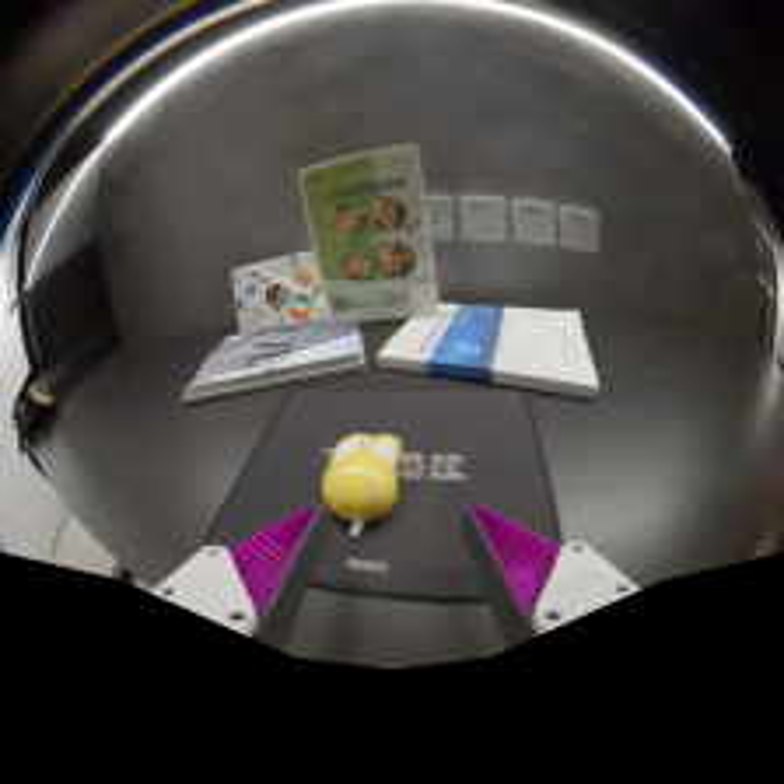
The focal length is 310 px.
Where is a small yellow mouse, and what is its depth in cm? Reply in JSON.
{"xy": [362, 484], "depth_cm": 21.5}
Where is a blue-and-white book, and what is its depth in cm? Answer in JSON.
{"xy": [484, 344], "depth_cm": 41.4}
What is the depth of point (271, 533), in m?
0.119
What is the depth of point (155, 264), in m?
0.606
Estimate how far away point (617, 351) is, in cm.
42.9
